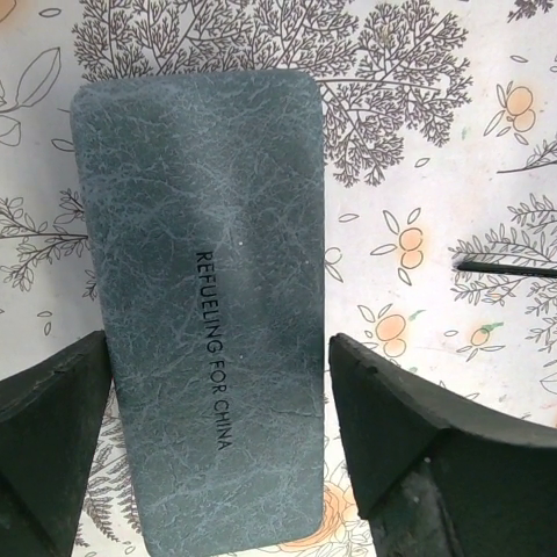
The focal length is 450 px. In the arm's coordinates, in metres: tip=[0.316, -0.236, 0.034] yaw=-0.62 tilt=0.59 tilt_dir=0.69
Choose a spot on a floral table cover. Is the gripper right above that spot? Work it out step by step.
Floral table cover: at (458, 115)
Going straight down, the gripper lands at: (218, 341)
Gap right in the picture ≈ 0.088 m
Gap up in the picture ≈ 0.074 m
Picture right, in the arm's axes = (cos(yaw), sin(yaw)) = (cos(-0.62), sin(-0.62)) = (0.814, -0.581)
Picture up, in the arm's axes = (-sin(yaw), cos(yaw)) = (0.581, 0.814)
Move = gap right · picture right + gap up · picture up = 0.088 · (0.814, -0.581) + 0.074 · (0.581, 0.814) = (0.115, 0.009) m
Target = tip + move = (0.316, -0.236) + (0.115, 0.009) = (0.431, -0.227) m
Distance to move = √(0.115² + 0.009²) = 0.115 m
Lined up (within 0.02 m)? 0.115 ≥ 0.02, so no
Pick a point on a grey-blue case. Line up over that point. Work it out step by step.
Grey-blue case: at (201, 167)
Going straight down, the gripper lands at: (218, 341)
Gap right in the picture ≈ -0.008 m
Gap up in the picture ≈ 0.057 m
Picture right, in the arm's axes = (cos(yaw), sin(yaw)) = (cos(-0.62), sin(-0.62)) = (0.814, -0.581)
Picture up, in the arm's axes = (-sin(yaw), cos(yaw)) = (0.581, 0.814)
Move = gap right · picture right + gap up · picture up = -0.008 · (0.814, -0.581) + 0.057 · (0.581, 0.814) = (0.027, 0.051) m
Target = tip + move = (0.316, -0.236) + (0.027, 0.051) = (0.343, -0.185) m
Distance to move = √(0.027² + 0.051²) = 0.058 m
Lined up before the move (within 0.02 m)? 0.058 ≥ 0.02, so no
